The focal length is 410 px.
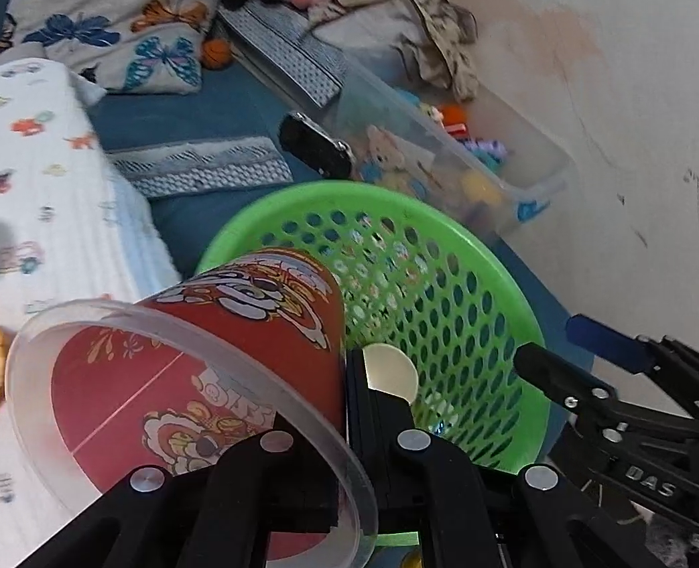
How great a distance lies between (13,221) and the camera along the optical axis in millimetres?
217

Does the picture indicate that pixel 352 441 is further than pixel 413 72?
No

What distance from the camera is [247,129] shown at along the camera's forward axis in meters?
0.854

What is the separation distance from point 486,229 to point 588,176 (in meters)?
0.278

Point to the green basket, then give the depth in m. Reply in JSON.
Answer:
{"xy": [498, 271], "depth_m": 0.341}

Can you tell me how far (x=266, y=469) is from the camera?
72 mm

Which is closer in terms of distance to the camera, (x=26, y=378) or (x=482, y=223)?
(x=26, y=378)

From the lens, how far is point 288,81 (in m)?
0.889

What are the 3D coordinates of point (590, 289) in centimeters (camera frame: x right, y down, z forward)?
(52.6, 1.8, 79.2)

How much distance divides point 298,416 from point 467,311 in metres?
0.321

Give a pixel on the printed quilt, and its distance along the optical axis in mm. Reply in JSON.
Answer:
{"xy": [1, 151], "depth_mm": 243}

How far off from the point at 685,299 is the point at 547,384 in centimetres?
75.8

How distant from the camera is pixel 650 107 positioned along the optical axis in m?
0.564

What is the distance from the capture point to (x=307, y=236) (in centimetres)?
34.3

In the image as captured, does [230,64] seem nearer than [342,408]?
No

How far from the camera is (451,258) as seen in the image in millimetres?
363

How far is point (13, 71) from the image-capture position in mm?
301

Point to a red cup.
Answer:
(210, 378)

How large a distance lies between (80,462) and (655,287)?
919 millimetres

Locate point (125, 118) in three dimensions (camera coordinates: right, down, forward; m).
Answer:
(-0.491, -0.358, 0.756)
